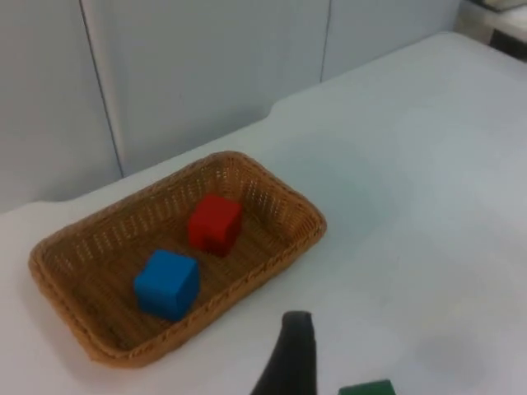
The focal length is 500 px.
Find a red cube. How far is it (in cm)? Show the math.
Location: (215, 224)
Endpoints: (205, 250), (225, 198)
Apparent span = sqrt((225 - 205)^2 + (250 - 198)^2) = 56 px
Physical span: about 6.7 cm
Distance from the camera = focal length * physical span / apparent span = 500 * 6.7 / 56 = 59.8 cm
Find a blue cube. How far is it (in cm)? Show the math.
Location: (167, 284)
Endpoints: (157, 315), (177, 254)
Apparent span = sqrt((177 - 157)^2 + (315 - 254)^2) = 64 px
Physical span: about 6.7 cm
Distance from the camera = focal length * physical span / apparent span = 500 * 6.7 / 64 = 52.3 cm
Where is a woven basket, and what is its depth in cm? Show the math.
Location: (85, 267)
Endpoints: (65, 320), (288, 187)
Apparent span = sqrt((288 - 65)^2 + (320 - 187)^2) = 260 px
Physical span: about 28.8 cm
Distance from the camera = focal length * physical span / apparent span = 500 * 28.8 / 260 = 55.4 cm
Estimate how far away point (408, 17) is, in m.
0.978
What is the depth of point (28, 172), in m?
0.650
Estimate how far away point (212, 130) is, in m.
0.815
